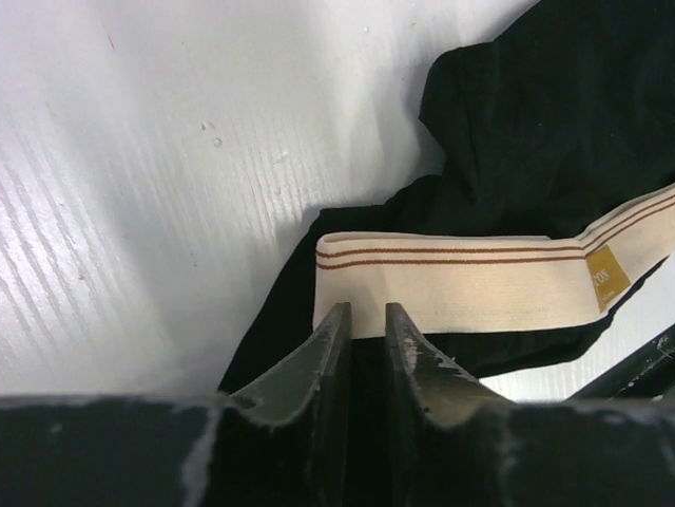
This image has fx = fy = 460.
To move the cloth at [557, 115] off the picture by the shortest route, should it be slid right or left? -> Right
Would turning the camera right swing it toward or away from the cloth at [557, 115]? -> Toward
